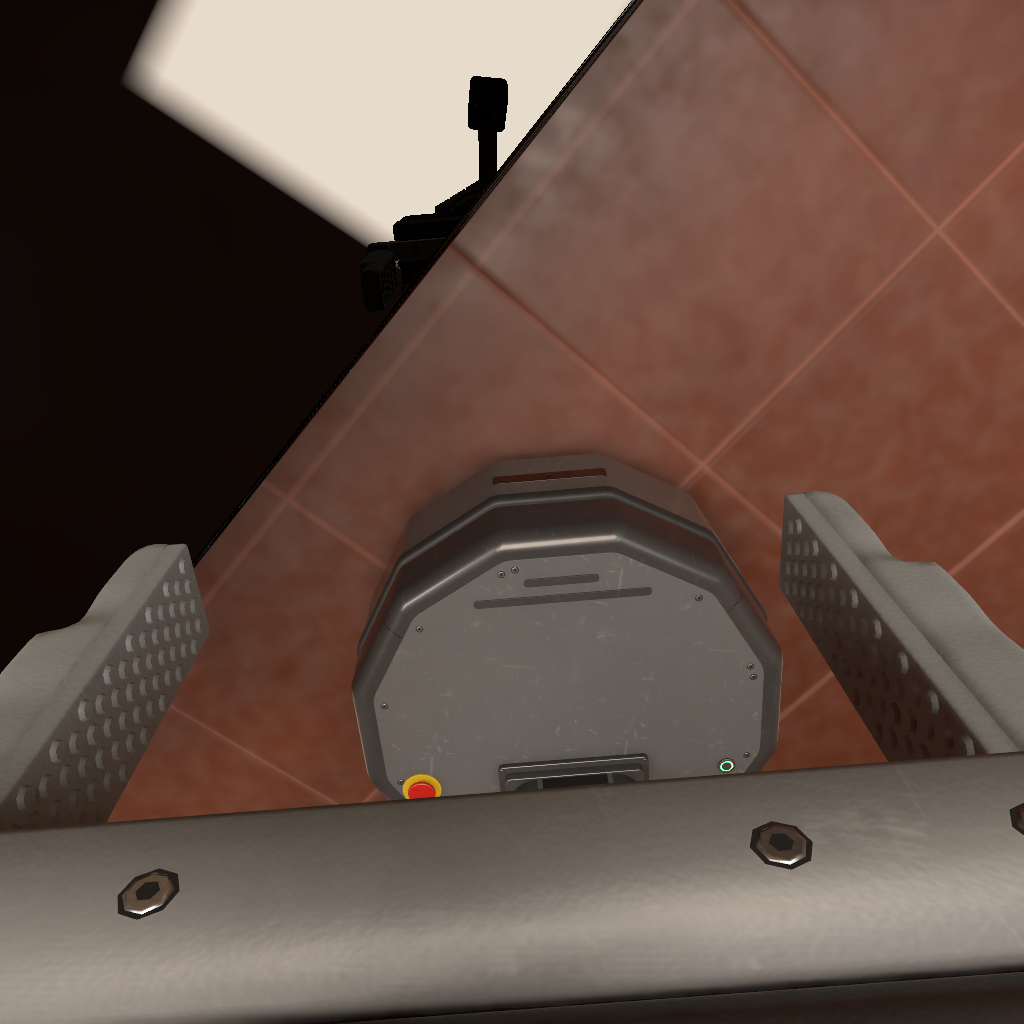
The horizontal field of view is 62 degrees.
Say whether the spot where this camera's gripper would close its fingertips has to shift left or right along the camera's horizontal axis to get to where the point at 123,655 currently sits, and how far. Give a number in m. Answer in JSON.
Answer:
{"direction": "left", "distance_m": 0.055}

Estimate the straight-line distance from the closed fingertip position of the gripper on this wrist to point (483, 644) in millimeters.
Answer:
814

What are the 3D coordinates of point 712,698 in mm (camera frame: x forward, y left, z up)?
(1003, -235, -219)

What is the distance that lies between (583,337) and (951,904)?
1054 mm

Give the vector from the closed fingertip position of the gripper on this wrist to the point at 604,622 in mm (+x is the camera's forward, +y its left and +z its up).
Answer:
(793, -108, -113)

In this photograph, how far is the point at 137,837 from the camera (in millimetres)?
74

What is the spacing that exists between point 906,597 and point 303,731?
131.0 centimetres

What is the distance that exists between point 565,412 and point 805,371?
0.315 m

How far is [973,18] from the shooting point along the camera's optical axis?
94.6cm

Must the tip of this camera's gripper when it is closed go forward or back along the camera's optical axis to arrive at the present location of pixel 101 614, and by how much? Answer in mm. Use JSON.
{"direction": "back", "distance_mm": 27}

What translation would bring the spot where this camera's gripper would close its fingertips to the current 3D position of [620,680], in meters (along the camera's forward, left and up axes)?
(0.826, -0.130, -0.185)

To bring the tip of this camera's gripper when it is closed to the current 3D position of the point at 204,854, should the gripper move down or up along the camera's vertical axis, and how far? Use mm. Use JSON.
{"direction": "down", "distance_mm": 19}

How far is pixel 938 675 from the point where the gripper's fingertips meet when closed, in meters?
0.082

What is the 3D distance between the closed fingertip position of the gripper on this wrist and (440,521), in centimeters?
89.4

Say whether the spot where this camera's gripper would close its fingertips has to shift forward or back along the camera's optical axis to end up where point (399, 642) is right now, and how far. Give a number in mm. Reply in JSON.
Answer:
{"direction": "forward", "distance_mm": 799}

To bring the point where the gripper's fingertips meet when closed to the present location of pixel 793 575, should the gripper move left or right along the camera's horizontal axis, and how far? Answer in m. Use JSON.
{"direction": "right", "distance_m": 0.056}

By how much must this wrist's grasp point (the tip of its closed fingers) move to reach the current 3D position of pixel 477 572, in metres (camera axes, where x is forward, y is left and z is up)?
(0.764, 0.033, -0.056)

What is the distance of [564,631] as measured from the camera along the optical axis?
96.0 cm

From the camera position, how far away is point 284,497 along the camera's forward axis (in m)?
1.165

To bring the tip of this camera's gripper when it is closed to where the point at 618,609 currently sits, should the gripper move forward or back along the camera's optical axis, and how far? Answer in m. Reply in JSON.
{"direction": "forward", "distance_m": 0.786}
